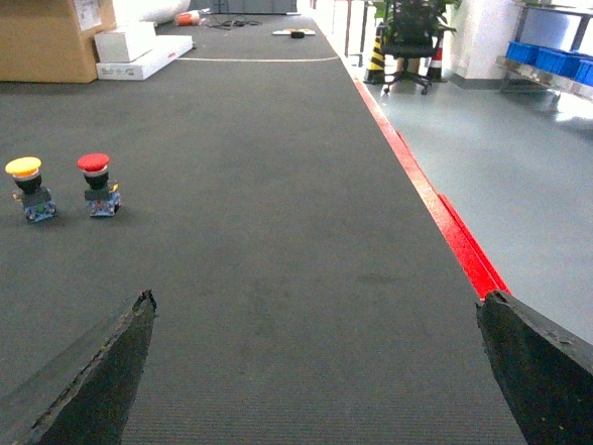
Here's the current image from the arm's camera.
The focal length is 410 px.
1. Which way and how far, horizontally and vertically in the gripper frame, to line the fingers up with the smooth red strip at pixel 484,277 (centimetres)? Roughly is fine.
Right 21 cm / down 21 cm
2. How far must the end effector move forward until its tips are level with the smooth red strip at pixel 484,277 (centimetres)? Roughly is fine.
27 cm
